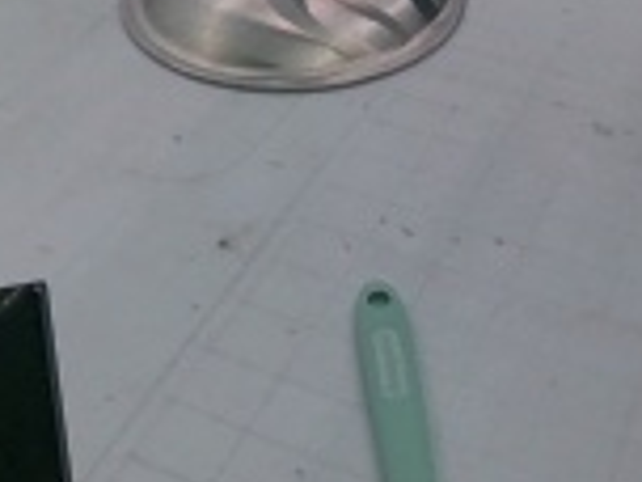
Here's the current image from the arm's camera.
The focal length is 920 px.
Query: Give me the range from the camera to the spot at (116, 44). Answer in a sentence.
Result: The camera sees the spot at (116, 44) at a depth of 385 millimetres.
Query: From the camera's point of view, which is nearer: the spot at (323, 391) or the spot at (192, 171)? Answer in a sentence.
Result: Of the spot at (323, 391) and the spot at (192, 171), nearest the camera position is the spot at (323, 391).
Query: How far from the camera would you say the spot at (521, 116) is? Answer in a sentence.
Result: The spot at (521, 116) has a depth from the camera of 342 millimetres.
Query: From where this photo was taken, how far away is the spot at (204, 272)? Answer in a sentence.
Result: The spot at (204, 272) has a depth from the camera of 292 millimetres.
